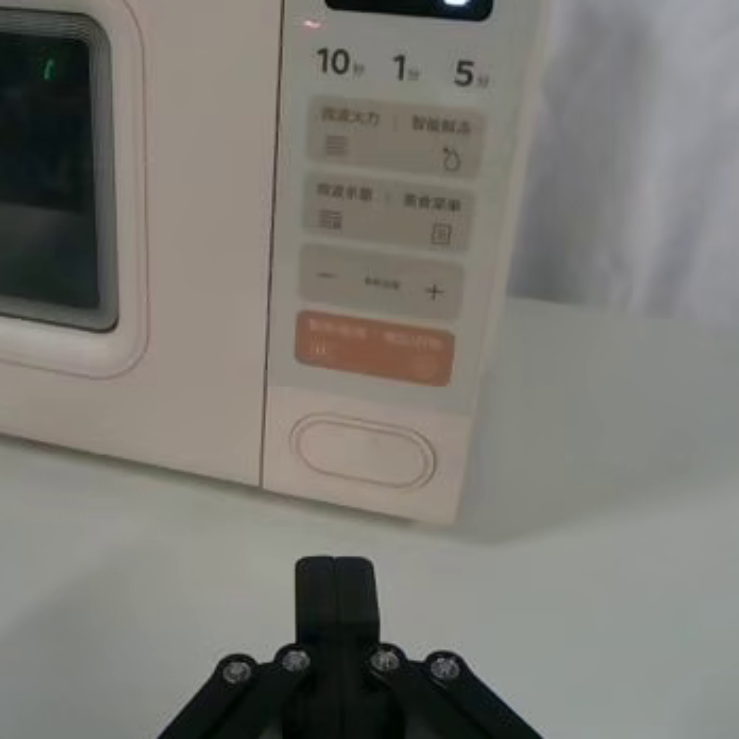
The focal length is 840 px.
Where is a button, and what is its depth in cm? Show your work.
Position in the image: (389, 455)
Endpoints: (291, 440), (433, 463)
Apparent size = √((433 − 291)² + (463 − 440)²) = 144 px
True size ≈ 5.7 cm
Distance = focal length × true size / apparent size = 840 × 5.7 / 144 = 33.2 cm
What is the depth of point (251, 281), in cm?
31.4
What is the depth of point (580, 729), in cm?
27.0
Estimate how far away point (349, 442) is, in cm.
33.0
